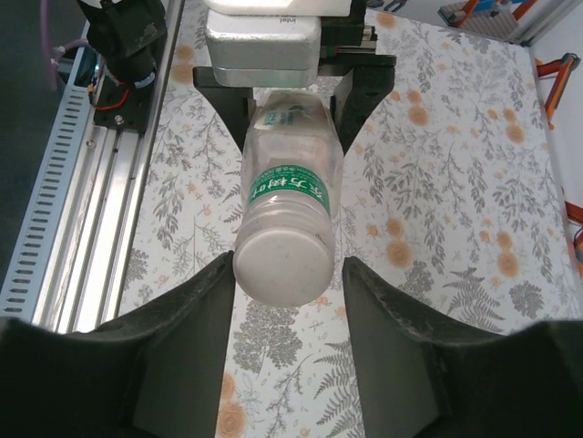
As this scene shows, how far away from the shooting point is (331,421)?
0.452 metres

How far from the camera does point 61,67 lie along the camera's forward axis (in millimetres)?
524

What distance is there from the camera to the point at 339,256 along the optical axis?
1.717ft

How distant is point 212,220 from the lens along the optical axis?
0.500 meters

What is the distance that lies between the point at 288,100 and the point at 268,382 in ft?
1.184

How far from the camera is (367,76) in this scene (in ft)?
0.607

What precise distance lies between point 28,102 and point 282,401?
0.532 m

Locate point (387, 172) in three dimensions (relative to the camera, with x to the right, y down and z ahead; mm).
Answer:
(155, -75, 588)

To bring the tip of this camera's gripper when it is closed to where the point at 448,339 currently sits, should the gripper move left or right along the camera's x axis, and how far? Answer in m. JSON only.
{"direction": "right", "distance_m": 0.030}

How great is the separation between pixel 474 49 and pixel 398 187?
385 millimetres

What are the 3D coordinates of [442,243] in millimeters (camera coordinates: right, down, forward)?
(237, 41, 568)

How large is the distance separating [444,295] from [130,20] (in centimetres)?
56.0

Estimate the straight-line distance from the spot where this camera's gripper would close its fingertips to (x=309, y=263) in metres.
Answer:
0.016

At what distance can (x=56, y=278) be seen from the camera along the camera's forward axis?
436 millimetres

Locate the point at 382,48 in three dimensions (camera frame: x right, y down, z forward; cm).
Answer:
(16.8, -31.8, 67.3)

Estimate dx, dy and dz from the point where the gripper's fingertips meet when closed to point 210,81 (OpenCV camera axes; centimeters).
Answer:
(-4.1, -8.9, 3.5)

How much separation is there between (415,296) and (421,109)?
0.336 metres

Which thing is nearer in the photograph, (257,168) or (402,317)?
(402,317)

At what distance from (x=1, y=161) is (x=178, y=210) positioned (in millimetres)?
235

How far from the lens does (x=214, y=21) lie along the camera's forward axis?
0.125m

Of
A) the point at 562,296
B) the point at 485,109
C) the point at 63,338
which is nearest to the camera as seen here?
the point at 63,338

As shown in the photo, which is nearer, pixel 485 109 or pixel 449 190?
pixel 449 190

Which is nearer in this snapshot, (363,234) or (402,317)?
(402,317)

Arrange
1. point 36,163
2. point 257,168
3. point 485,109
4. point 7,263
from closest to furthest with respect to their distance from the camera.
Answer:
point 257,168, point 7,263, point 36,163, point 485,109

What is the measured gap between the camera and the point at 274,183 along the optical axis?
0.523 feet

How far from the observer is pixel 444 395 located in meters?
0.057

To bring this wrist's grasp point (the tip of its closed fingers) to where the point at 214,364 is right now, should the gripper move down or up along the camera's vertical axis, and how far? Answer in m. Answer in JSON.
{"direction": "down", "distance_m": 0.025}
